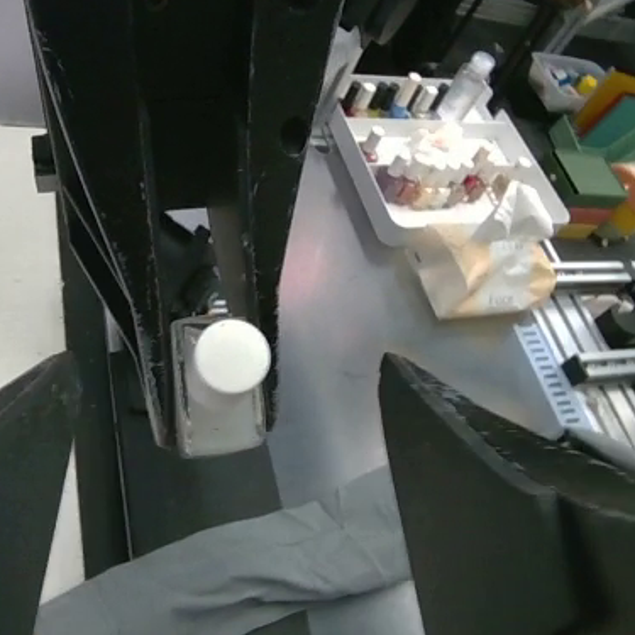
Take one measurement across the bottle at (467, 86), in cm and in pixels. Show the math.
Physical size ≈ 9.3 cm
Edge pixels: (450, 119), (485, 53)
Size in the image = √((485 − 450)² + (119 − 53)²) = 75 px
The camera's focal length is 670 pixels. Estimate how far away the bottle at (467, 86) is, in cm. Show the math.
Depth = focal length × physical size ÷ size in the image = 670 × 9.3 ÷ 75 = 83.1 cm
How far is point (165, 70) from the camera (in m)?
0.164
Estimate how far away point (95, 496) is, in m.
0.529
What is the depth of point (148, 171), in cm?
16.1
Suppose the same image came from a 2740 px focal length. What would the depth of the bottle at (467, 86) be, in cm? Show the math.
Depth = focal length × physical size ÷ size in the image = 2740 × 9.3 ÷ 75 = 339.8 cm
